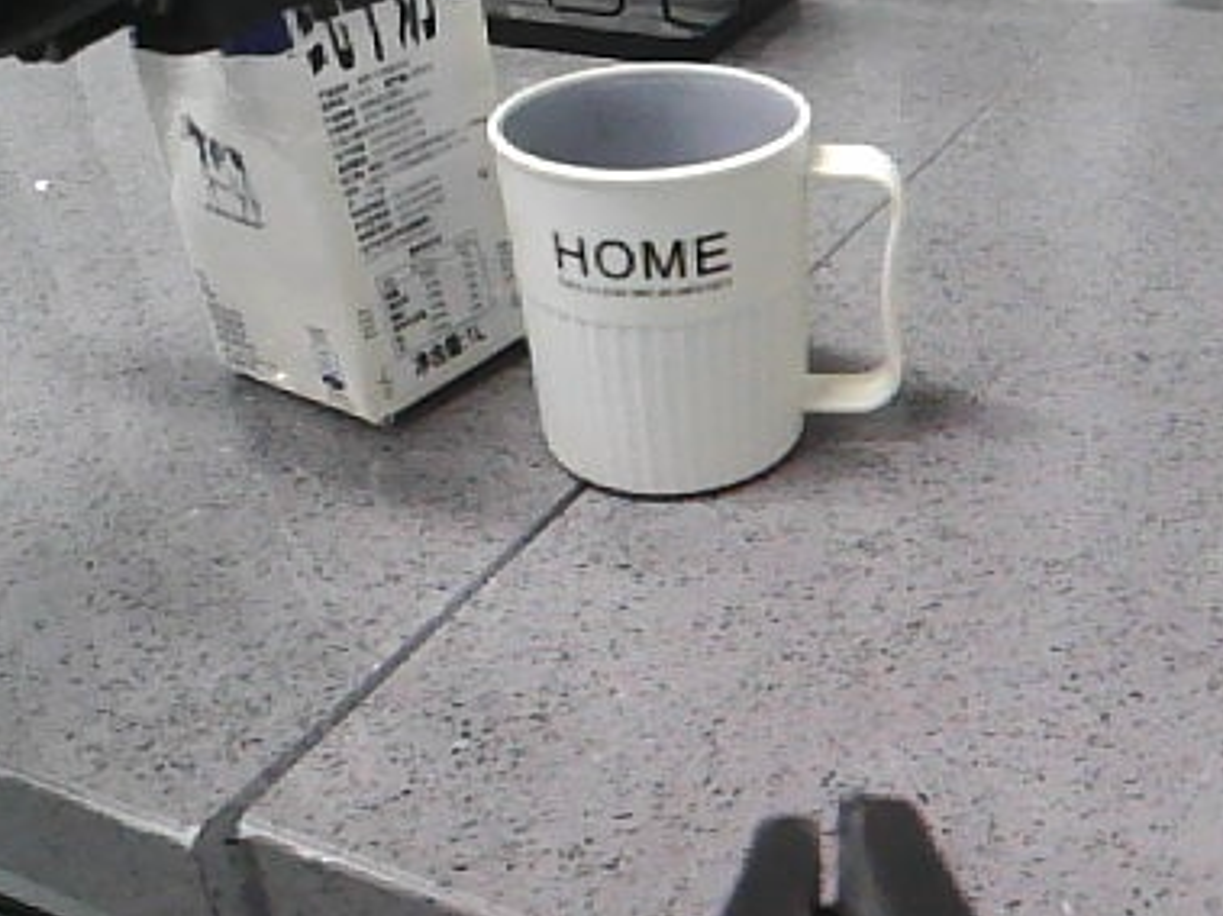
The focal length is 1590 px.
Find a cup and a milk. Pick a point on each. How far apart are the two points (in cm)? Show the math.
Cup: at (663, 282), depth ≈ 39.8 cm
Milk: at (340, 185), depth ≈ 42.7 cm
Difference in the image plane ≈ 9.4 cm
Depth difference = 42.7 - 39.8 = 2.9 cm
Straight-line distance = √(difference in the image plane² + depth difference²) = √(9.4² + 2.9²) = 9.8 cm
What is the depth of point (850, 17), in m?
0.797
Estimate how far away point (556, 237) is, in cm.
39.7
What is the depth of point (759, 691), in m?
0.371
